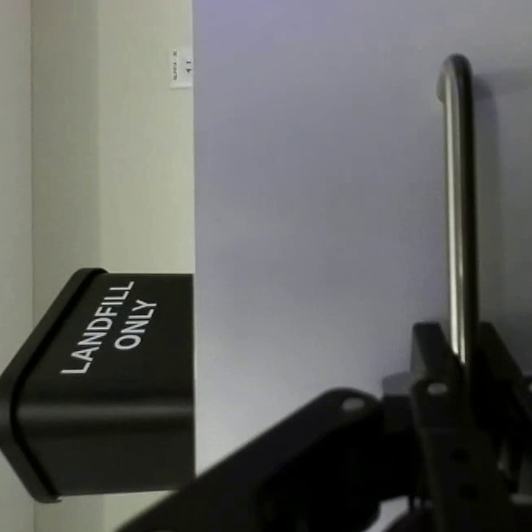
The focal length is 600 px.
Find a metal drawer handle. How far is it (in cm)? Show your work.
Pixel: (458, 204)
Edge pixels: (453, 55), (467, 368)
Size in pixels = √((467 − 453)² + (368 − 55)²) = 313 px
Physical size ≈ 8.3 cm
Depth = focal length × physical size ÷ size in pixels = 600 × 8.3 ÷ 313 = 15.9 cm
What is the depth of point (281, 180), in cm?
17.2
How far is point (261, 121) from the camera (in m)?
0.173
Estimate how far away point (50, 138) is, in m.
1.054
